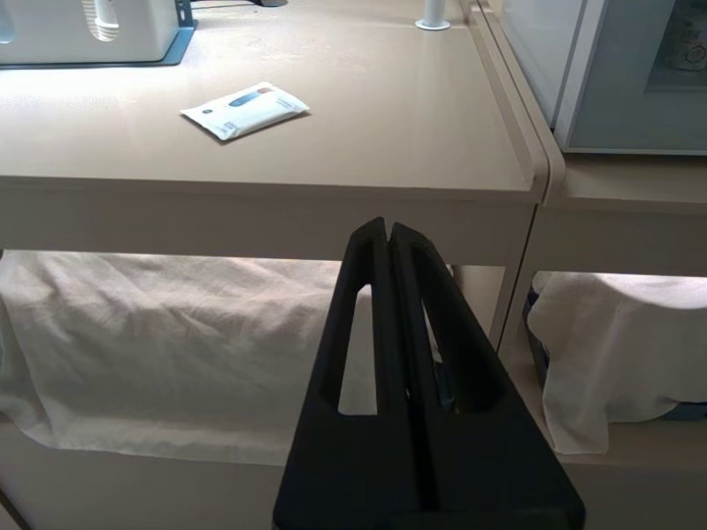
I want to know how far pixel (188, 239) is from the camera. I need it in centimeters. 61.7 cm
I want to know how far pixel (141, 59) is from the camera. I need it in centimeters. 79.6 cm
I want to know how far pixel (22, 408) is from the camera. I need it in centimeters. 92.2 cm
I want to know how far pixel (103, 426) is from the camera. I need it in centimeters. 91.6 cm
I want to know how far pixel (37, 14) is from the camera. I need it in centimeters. 74.7 cm
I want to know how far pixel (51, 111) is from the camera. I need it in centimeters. 68.6 cm
